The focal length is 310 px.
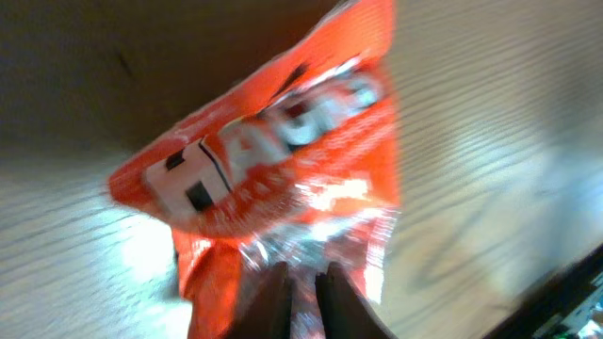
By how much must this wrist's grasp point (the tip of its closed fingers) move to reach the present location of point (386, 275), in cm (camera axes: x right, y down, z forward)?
(5.8, 3.9, 11.4)

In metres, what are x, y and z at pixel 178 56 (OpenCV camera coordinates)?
(-0.045, -0.041, 0.109)

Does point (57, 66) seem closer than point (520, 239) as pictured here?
Yes

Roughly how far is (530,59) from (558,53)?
0.107ft

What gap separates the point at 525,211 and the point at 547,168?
4.3 centimetres

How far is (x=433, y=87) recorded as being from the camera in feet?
0.561

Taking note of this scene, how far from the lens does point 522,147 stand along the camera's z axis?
23.7 centimetres

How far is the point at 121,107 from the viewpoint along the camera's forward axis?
0.346 ft

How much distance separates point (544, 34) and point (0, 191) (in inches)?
11.64

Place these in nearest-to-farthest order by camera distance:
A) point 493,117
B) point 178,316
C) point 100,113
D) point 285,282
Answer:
point 285,282 → point 100,113 → point 178,316 → point 493,117

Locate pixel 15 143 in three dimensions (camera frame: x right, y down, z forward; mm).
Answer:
(-91, -8, 96)

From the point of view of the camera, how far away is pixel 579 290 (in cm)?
36.5

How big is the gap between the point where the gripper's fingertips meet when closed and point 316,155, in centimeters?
4.4

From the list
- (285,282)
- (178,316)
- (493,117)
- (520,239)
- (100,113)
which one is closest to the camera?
(285,282)

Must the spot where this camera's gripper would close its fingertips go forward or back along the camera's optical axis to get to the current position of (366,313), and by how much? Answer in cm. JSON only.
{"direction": "back", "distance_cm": 3.2}

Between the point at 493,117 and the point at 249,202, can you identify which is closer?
the point at 249,202

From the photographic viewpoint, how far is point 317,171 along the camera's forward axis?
11.6 centimetres

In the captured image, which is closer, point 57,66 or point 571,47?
point 57,66

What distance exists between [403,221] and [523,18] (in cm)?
14.6

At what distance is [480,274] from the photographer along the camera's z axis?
0.274m

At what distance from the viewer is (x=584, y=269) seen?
39.5 cm

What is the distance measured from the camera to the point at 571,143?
27.4 cm

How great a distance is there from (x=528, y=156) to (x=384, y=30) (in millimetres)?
186

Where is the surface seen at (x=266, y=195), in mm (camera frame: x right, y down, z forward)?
(-13, 9, 110)

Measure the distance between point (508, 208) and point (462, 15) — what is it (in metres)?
0.174

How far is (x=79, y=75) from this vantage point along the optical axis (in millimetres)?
97

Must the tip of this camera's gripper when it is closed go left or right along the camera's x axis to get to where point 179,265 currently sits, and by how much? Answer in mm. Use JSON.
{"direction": "left", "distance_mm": 52}
